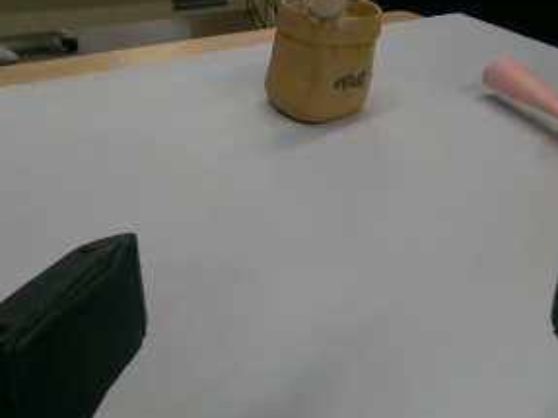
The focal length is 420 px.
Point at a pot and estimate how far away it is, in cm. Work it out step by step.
Location: (321, 57)
Opposite edges: (273, 46), (372, 64)
Span in the image = √((372 − 273)² + (64 − 46)²) = 101 px
Real span ≈ 7.6 cm
Depth = focal length × real span ÷ span in the image = 420 × 7.6 ÷ 101 = 31.6 cm
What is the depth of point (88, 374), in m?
0.068
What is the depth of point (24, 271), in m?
0.191
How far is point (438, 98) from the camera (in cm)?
39.2
